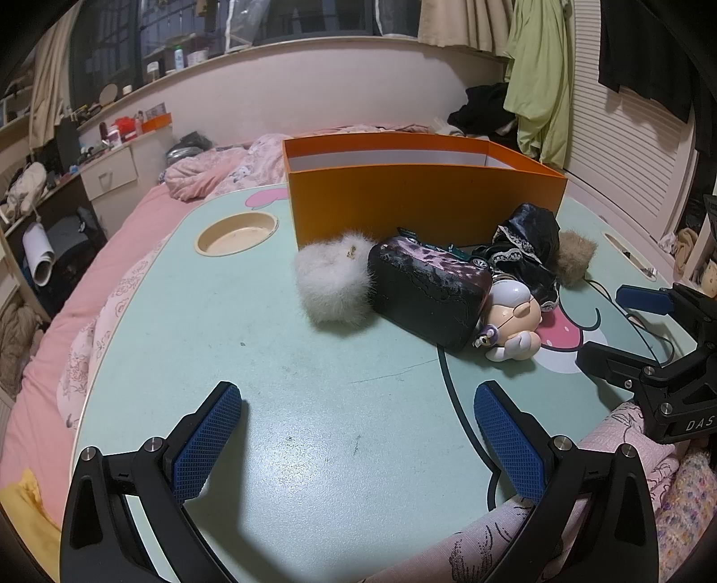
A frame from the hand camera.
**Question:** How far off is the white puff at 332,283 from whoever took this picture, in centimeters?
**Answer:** Around 13.8 cm

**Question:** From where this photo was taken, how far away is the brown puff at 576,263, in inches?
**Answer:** Around 6.5 in

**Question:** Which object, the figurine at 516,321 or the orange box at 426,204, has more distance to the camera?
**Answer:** The orange box

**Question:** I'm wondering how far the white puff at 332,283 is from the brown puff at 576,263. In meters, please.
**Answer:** Around 0.187 m

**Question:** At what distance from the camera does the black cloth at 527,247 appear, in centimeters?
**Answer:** Around 15.1 cm

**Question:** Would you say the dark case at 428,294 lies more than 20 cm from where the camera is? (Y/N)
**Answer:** N

